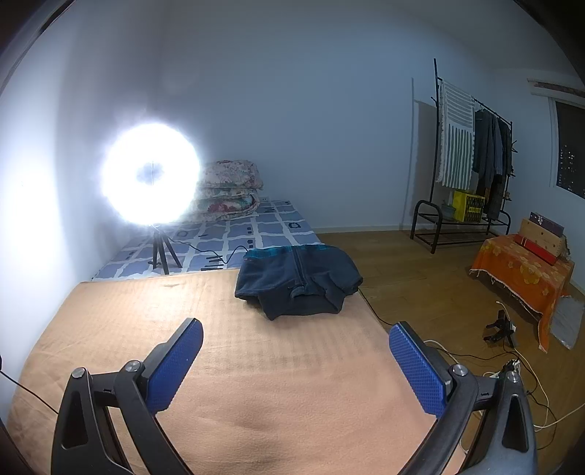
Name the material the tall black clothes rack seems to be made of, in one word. Metal
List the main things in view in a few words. Ring light, folded garment, bedding, clothes rack, boxes, cables, gripper fingers
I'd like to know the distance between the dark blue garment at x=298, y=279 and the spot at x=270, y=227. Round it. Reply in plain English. The estimated distance from the spot at x=270, y=227 to the dark blue garment at x=298, y=279 is 24 inches.
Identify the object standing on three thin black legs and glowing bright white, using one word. Light
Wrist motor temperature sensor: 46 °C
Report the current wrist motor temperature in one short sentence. The wrist motor temperature is 46 °C.
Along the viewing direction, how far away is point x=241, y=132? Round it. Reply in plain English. The distance from the camera to point x=241, y=132 is 58 inches.
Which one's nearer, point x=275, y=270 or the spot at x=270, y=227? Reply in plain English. Looking at point x=275, y=270 and the spot at x=270, y=227, what sits nearer the lens is point x=275, y=270.
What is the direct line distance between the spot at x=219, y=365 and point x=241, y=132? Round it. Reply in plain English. Straight-line distance, the spot at x=219, y=365 to point x=241, y=132: 61 inches.
